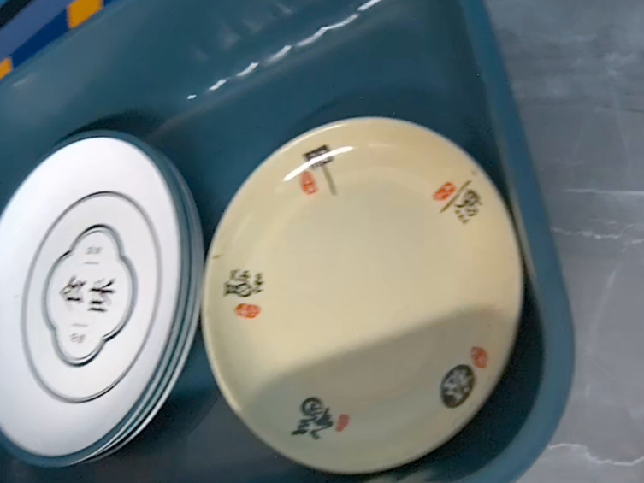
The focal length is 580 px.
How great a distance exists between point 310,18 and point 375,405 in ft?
0.63

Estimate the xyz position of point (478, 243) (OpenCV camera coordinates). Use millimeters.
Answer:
(66, 2, 250)

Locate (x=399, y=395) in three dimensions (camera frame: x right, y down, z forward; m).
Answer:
(0.033, 0.064, 0.249)

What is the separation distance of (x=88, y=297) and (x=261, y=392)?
0.13 metres

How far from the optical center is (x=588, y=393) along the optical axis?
9.04 inches

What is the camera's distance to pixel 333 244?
0.920 ft

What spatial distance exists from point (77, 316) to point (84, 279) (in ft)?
0.07

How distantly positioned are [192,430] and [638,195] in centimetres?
23.3

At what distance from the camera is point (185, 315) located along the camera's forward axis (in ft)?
0.93

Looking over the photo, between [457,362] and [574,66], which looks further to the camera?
[574,66]

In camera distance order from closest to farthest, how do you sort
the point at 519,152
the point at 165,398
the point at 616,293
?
the point at 519,152, the point at 616,293, the point at 165,398

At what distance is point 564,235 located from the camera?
24.9 centimetres

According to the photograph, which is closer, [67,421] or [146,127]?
[67,421]

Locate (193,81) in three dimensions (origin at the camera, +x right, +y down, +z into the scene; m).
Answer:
(-0.076, -0.086, 0.341)

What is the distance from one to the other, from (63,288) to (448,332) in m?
0.23

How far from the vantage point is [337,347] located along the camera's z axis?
26.8cm

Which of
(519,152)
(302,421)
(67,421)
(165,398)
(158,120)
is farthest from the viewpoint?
(158,120)

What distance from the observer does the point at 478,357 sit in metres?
0.24

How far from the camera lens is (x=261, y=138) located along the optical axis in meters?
0.32

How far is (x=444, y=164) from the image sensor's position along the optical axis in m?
0.26

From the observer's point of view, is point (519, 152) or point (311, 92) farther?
point (311, 92)

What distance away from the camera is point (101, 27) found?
0.30 meters

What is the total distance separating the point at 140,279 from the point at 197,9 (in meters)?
0.14
